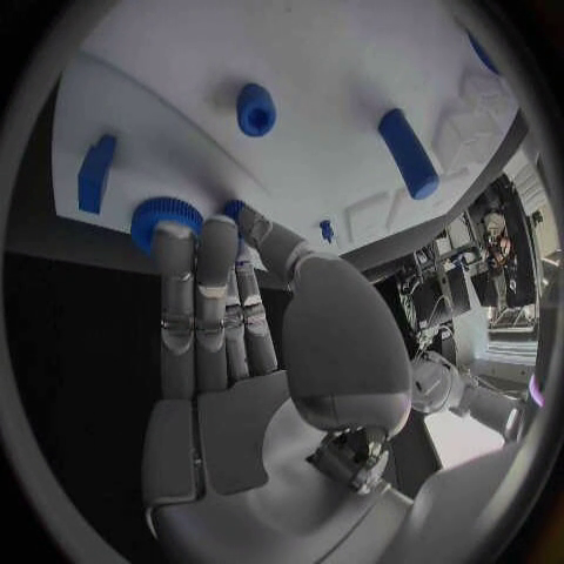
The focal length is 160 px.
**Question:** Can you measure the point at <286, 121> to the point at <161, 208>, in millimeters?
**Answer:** around 89 millimeters

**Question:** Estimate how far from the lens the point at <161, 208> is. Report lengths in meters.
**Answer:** around 0.086 meters

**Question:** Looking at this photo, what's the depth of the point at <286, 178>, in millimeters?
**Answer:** around 101 millimeters

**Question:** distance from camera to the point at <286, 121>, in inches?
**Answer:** around 2.5 inches

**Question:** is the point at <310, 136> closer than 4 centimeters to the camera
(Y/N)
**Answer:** N

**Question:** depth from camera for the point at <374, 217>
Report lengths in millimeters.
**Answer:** around 172 millimeters

